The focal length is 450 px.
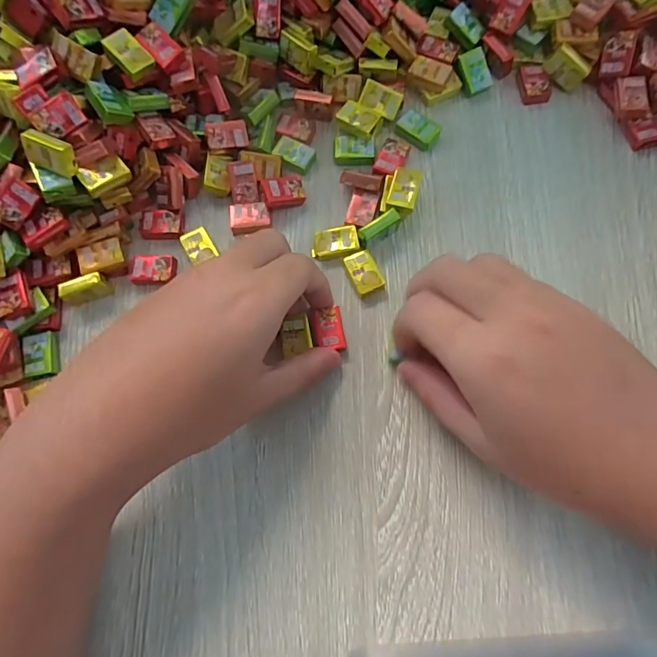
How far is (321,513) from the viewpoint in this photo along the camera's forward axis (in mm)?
238

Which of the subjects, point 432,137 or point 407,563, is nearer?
point 407,563

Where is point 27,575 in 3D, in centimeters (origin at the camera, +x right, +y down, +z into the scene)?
(-11.3, 9.3, 17.0)

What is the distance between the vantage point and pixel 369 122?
282 millimetres

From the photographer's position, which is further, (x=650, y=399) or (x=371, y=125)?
(x=371, y=125)

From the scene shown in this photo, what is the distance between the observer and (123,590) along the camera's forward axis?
0.768 feet

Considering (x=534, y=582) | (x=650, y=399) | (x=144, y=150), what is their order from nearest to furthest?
(x=650, y=399), (x=534, y=582), (x=144, y=150)

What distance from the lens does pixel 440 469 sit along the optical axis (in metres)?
0.240

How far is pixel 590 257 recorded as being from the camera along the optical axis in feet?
0.873

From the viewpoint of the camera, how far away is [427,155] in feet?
0.960

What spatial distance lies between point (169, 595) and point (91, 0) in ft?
1.082

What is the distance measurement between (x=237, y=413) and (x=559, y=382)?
0.438 feet

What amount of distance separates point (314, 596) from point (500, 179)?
263 mm

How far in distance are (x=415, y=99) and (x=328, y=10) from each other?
0.077 meters

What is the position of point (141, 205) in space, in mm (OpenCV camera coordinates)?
(-121, -79, 291)

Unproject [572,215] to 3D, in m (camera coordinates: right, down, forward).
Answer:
(0.149, -0.069, 0.275)

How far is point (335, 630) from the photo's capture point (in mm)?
223

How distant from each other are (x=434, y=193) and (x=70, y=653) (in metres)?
0.303

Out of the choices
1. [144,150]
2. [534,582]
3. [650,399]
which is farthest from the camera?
[144,150]

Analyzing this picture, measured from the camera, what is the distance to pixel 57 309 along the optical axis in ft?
0.890

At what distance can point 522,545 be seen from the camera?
0.745ft

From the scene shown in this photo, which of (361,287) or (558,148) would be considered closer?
(361,287)

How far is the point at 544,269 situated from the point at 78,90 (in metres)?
0.294
